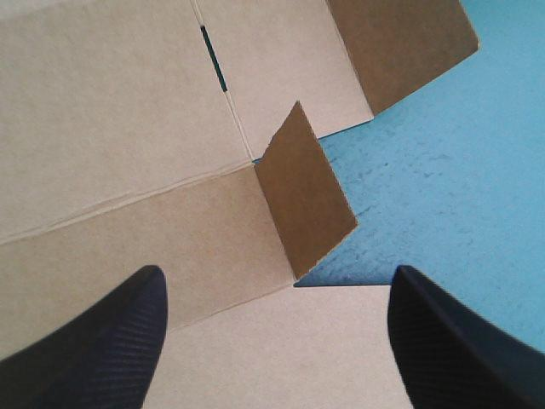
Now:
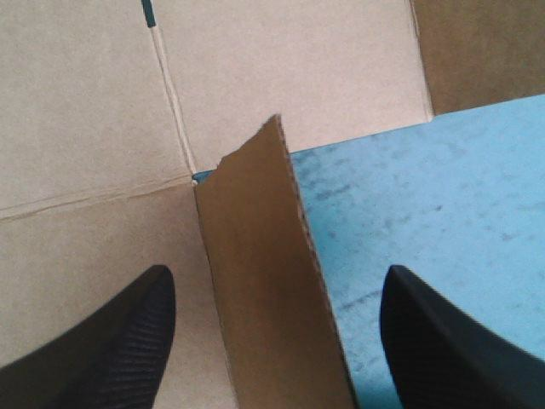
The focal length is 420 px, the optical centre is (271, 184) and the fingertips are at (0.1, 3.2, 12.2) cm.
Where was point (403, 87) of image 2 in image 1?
[355, 104]
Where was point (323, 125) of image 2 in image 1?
[317, 128]
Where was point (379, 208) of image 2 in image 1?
[354, 167]
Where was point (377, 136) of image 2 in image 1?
[346, 130]
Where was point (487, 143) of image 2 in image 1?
[406, 127]
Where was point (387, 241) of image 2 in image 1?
[361, 185]
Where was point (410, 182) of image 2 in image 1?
[368, 152]
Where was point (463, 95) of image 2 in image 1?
[384, 101]
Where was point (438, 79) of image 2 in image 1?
[372, 96]
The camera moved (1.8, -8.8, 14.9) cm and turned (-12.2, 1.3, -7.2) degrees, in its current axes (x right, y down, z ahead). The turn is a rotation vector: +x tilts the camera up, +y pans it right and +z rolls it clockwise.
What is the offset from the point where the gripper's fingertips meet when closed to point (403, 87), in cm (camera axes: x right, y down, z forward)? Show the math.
Same point in image 1: (355, 104)
Lens distortion: small
Corrected for the turn = (355, 104) rotated by (12.2, -1.3, 7.2) degrees = (366, 18)
Parallax in y = 18 - 87 = -69 px
Pixels from centre = 18 - 184 = -166 px
Depth = (focal length * move down - pixels from centre * move ahead) / parallax = (420 * (-8.8) - (-166) * 14.9) / (-69) = (-3696 - (-2473.4)) / (-69) = -1222.6 / (-69) = 17.7 cm
Right of the camera = (x - centre x) * depth / focal length = (403 - 271) * 17.7 / 420 = 5.6 cm
Down from the camera = (y - centre y) * depth / focal length = (87 - 184) * 17.7 / 420 = -4.1 cm
Offset = (right, down, depth) - fingertips = (5.6, -4.1, 17.7) - (0.1, 3.2, 12.2) = (5.5, -7.3, 5.5) cm
If I closed now, would that point be between the fingertips? no
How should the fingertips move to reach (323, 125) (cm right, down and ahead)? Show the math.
Same point in image 1: (317, 128)
Lens distortion: small
Corrected for the turn = (317, 128) rotated by (12.2, -1.3, 7.2) degrees = (322, 39)
Parallax in y = 39 - 125 = -86 px
Pixels from centre = 39 - 184 = -145 px
Depth = (focal length * move down - pixels from centre * move ahead) / parallax = (420 * (-8.8) - (-145) * 14.9) / (-86) = (-3696 - (-2160.5)) / (-86) = -1535.5 / (-86) = 17.9 cm
Right of the camera = (x - centre x) * depth / focal length = (323 - 271) * 17.9 / 420 = 2.2 cm
Down from the camera = (y - centre y) * depth / focal length = (125 - 184) * 17.9 / 420 = -2.5 cm
Offset = (right, down, depth) - fingertips = (2.2, -2.5, 17.9) - (0.1, 3.2, 12.2) = (2.1, -5.7, 5.7) cm
If I closed now, would that point be between the fingertips? no
